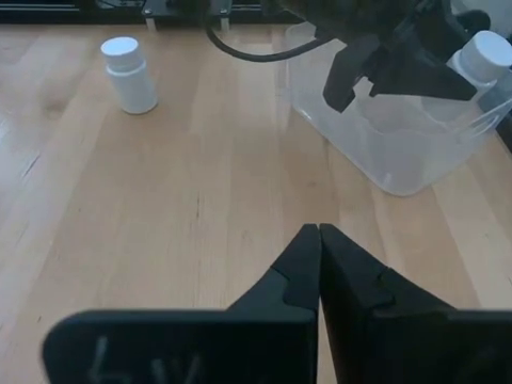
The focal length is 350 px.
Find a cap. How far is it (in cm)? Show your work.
Position in the image: (121, 51)
Opposite edges: (115, 37), (129, 70)
Size in the image = √((129 − 115)² + (70 − 37)²) = 36 px
True size ≈ 3.7 cm
Depth = focal length × true size ÷ size in the image = 350 × 3.7 ÷ 36 = 36.0 cm
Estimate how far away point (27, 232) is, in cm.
28.6
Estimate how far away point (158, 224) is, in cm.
29.4
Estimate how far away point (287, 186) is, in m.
0.325
